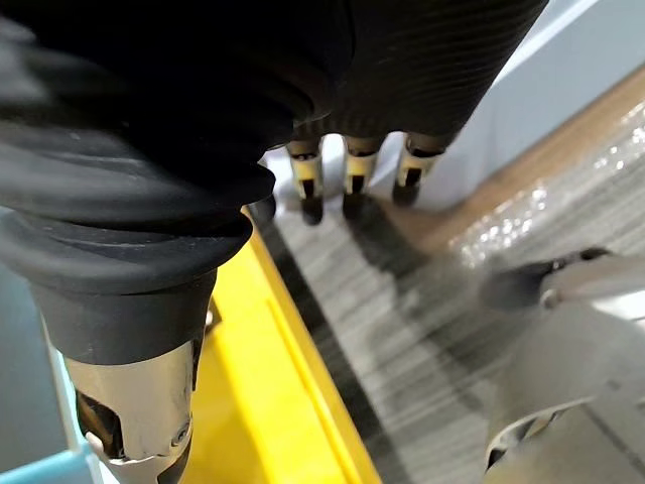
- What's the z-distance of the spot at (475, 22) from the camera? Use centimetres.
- 6.1 centimetres
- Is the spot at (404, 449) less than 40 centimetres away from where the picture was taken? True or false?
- false
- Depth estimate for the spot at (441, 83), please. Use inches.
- 3.1 inches
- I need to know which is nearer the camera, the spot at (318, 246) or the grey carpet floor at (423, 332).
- the grey carpet floor at (423, 332)
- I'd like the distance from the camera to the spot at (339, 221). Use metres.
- 0.649 metres
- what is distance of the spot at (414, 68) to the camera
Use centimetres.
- 7.3 centimetres
